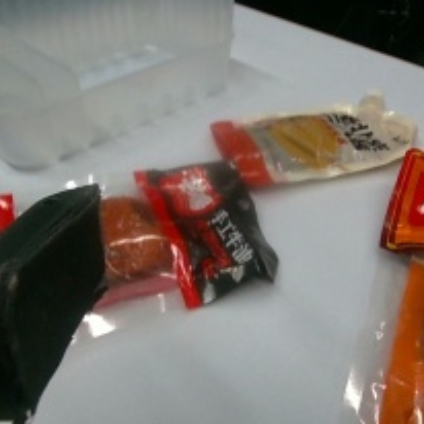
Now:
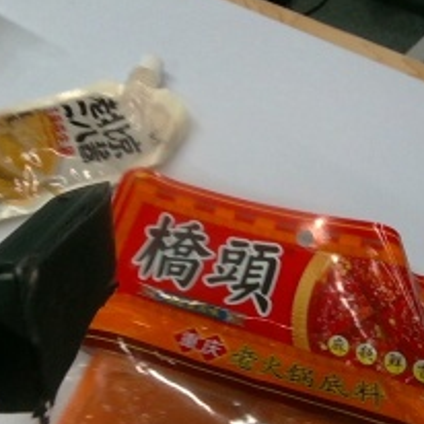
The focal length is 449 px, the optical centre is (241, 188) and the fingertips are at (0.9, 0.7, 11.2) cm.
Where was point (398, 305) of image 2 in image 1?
out of view
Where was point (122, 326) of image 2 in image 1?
out of view
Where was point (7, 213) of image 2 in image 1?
[310, 174]
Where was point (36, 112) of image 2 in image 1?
[306, 116]
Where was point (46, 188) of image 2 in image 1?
[334, 162]
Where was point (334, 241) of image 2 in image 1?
out of view
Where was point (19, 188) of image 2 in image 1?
[319, 159]
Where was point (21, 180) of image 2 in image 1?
[319, 154]
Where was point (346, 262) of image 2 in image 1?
out of view
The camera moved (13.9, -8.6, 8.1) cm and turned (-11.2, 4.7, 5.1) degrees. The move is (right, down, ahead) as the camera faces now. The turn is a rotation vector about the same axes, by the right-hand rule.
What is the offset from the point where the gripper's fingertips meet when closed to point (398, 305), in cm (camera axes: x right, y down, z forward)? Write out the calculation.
In image 1: out of view, so can't triangulate
Depth ≈ 18.5 cm
Right of the camera = (x - centre x) · depth / focal length = (398 - 241) · 18.5 / 449 = 6.5 cm
Down from the camera = (y - centre y) · depth / focal length = (305 - 188) · 18.5 / 449 = 4.8 cm
From the fingertips = (right, down, depth) - fingertips = (6.5, 4.8, 18.5) - (0.9, 0.7, 11.2) = (5.6, 4.1, 7.3) cm
Between the fingers? no
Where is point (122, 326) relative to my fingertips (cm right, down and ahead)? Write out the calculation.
In image 1: out of view, so can't triangulate
Depth ≈ 18.5 cm
Right of the camera = (x - centre x) · depth / focal length = (122 - 241) · 18.5 / 449 = -4.9 cm
Down from the camera = (y - centre y) · depth / focal length = (326 - 188) · 18.5 / 449 = 5.7 cm
From the fingertips = (right, down, depth) - fingertips = (-4.9, 5.7, 18.5) - (0.9, 0.7, 11.2) = (-5.8, 5.0, 7.3) cm
Between the fingers? no
